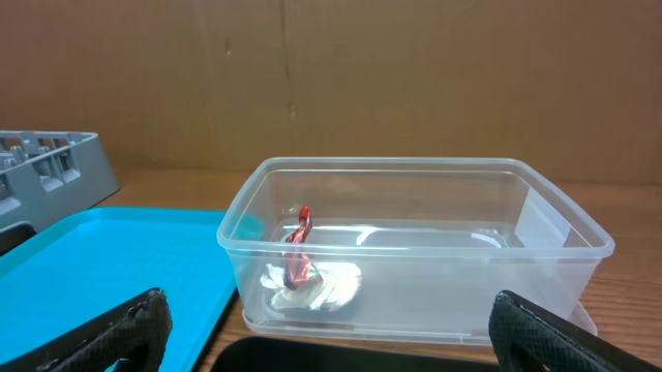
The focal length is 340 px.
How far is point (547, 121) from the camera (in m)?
0.551
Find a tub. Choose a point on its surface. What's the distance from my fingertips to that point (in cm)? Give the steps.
Where the fingertips would meet: at (327, 307), depth ≈ 9.5 cm
Tub: at (415, 207), depth ≈ 44.2 cm
Forward = object depth - fingertip depth = 44.2 - 9.5 = 34.7 cm
Right of the fingertips ≈ 11.5 cm
Down from the fingertips ≈ -0.5 cm
Straight-line distance = sqrt(forward^2 + right^2 + down^2) = sqrt(34.7^2 + 11.5^2 + (-0.5)^2) = 36.6 cm
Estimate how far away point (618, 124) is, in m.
0.538
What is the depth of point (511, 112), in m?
0.553
